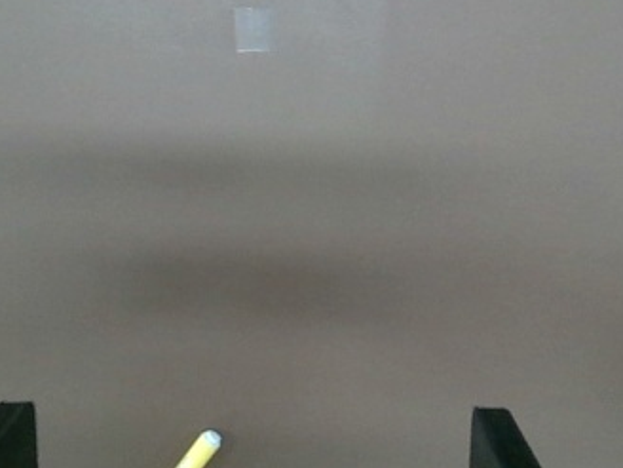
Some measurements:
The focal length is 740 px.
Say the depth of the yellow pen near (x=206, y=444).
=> 54.2 centimetres.
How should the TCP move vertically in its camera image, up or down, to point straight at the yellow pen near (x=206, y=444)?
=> Move the hand down.
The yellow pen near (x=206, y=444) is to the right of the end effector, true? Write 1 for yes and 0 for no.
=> 0
